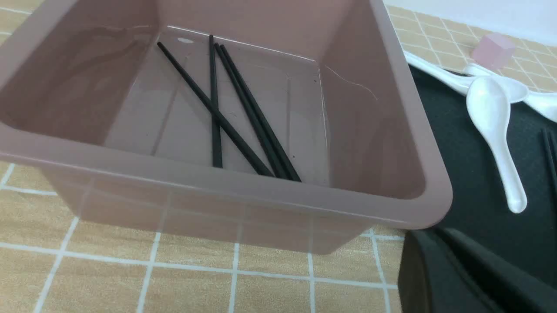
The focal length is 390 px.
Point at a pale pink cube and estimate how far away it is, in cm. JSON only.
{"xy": [493, 49], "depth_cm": 53.1}
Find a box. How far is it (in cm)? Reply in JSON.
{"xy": [378, 108], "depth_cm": 27.3}
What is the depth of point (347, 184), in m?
0.289
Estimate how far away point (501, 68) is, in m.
0.542
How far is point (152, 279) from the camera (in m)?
0.217
